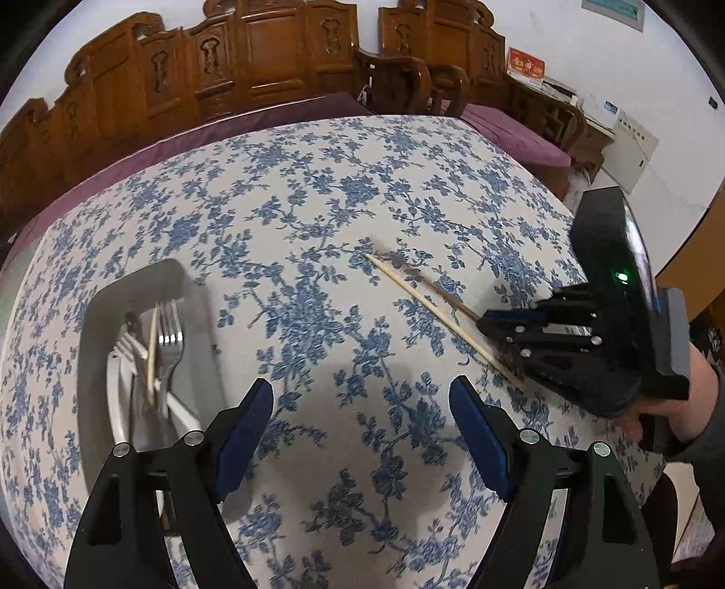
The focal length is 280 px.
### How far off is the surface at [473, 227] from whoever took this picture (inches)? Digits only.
12.2

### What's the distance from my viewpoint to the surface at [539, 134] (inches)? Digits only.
36.2

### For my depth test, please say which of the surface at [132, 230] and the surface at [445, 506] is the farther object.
surface at [132, 230]

